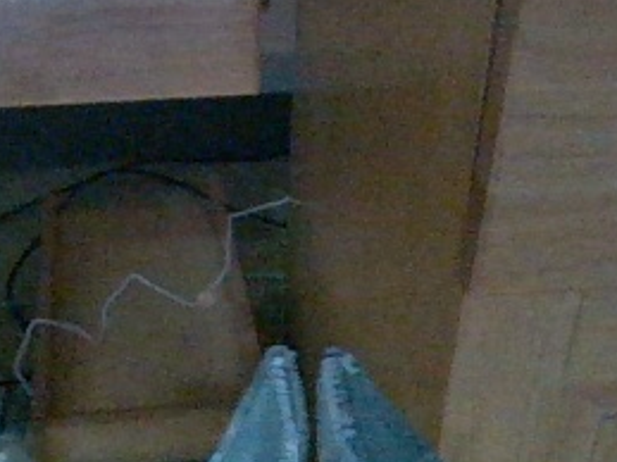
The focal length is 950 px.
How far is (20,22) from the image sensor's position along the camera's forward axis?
333 mm

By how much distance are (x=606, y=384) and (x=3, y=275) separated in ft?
3.586

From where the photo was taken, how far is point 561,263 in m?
0.457

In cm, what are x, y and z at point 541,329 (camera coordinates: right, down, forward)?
(11.4, 4.8, 48.3)

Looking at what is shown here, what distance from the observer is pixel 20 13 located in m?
0.331

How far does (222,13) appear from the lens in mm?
345

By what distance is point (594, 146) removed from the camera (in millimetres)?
420

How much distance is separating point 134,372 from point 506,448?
64.7 centimetres

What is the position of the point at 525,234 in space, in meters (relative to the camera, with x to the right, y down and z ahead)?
(0.098, 0.001, 0.445)

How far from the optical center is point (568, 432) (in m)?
0.531

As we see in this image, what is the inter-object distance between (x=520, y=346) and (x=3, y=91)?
0.928 ft

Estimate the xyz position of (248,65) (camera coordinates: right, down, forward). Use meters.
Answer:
(-0.023, -0.063, 0.359)

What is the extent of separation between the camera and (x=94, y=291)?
121.7 centimetres

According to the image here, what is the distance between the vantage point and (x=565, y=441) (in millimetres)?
536

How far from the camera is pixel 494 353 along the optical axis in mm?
488
